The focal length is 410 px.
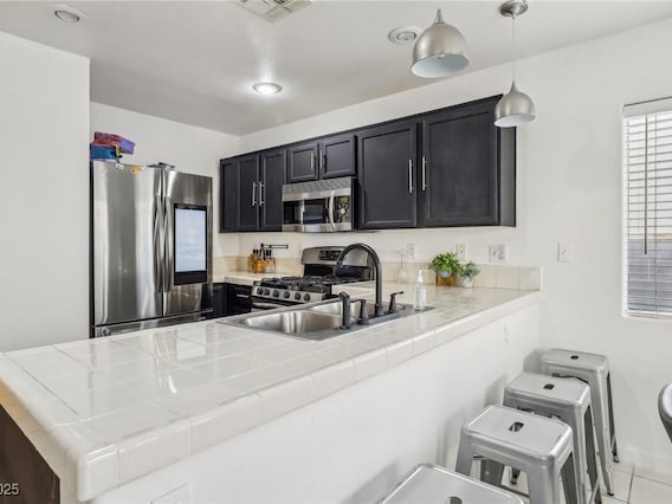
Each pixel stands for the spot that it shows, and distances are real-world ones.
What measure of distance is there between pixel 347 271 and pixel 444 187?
3.97 ft

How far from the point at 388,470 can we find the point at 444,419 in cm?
41

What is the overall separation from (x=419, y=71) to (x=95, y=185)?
224cm

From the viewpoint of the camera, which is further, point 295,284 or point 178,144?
point 178,144

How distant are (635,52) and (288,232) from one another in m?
2.93

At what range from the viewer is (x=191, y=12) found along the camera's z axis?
215 cm

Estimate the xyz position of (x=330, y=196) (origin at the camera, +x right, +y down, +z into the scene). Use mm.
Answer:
(-45, -456, 3373)

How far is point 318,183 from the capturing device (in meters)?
3.47

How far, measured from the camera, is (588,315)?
2.51m

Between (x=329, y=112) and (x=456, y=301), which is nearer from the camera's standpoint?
(x=456, y=301)

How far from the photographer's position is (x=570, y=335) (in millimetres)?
2572

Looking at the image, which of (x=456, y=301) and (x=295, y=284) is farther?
(x=295, y=284)

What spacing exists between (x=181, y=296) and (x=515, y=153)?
268 cm

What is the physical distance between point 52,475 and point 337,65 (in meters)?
2.69

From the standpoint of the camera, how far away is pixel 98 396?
0.83 metres

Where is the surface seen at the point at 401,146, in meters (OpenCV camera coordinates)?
(0.48, -0.77, 2.96)

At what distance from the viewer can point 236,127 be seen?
14.2 ft

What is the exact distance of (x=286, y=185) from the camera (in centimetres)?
377

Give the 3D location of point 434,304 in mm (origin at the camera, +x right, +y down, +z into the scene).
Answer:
(506, 270, 2092)

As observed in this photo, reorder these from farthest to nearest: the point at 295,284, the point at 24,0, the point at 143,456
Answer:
the point at 295,284
the point at 24,0
the point at 143,456

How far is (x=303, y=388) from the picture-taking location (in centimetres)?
95

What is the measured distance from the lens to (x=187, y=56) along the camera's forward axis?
2.65 meters

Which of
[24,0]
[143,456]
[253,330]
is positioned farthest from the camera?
[24,0]
